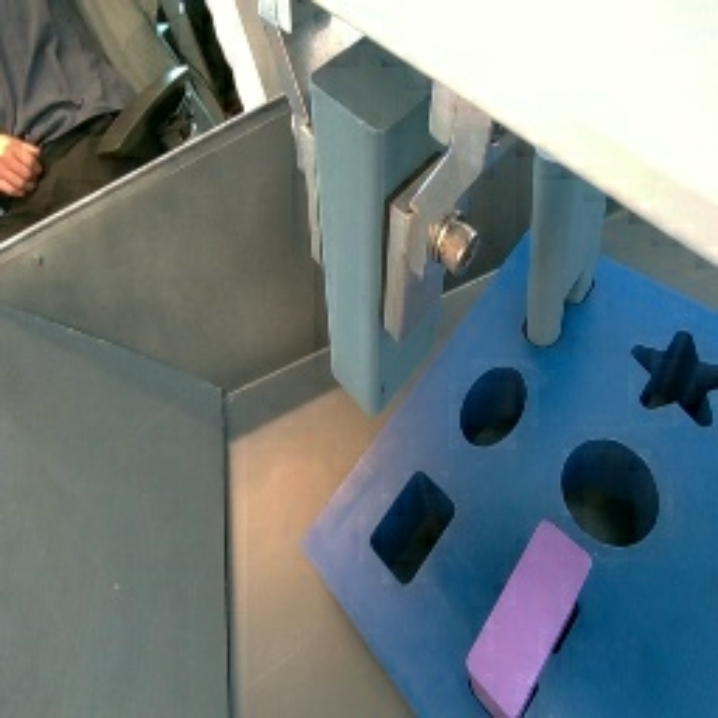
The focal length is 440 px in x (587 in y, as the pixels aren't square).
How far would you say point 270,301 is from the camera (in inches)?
13.78

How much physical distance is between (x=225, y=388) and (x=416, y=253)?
291 mm

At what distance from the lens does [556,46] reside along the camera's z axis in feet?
0.202

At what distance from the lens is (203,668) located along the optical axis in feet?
0.869

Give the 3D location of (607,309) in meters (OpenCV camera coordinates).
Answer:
(0.154, -0.022, 0.261)

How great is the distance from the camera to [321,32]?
111mm

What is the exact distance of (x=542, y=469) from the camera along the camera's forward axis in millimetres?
229

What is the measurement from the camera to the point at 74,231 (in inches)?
11.98

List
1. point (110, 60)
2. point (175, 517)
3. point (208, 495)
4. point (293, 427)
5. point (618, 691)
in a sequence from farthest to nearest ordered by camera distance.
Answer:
1. point (110, 60)
2. point (293, 427)
3. point (208, 495)
4. point (175, 517)
5. point (618, 691)

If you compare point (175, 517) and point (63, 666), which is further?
point (175, 517)

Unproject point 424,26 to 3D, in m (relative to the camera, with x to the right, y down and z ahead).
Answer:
(0.012, -0.042, 0.073)

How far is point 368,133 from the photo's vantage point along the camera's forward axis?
101 millimetres

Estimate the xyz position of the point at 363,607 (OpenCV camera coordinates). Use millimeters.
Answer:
(6, 95, 223)

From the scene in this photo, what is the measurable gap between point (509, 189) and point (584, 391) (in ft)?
0.474

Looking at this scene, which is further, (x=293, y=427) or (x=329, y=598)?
(x=293, y=427)

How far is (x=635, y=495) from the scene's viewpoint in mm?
234

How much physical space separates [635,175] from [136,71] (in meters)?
1.231

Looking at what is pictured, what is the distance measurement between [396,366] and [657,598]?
144 mm

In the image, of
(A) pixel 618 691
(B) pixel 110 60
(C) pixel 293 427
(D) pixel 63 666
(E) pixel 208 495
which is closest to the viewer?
(A) pixel 618 691

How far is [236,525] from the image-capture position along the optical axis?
319 mm

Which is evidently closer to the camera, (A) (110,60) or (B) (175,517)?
(B) (175,517)

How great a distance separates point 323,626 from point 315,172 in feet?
0.727
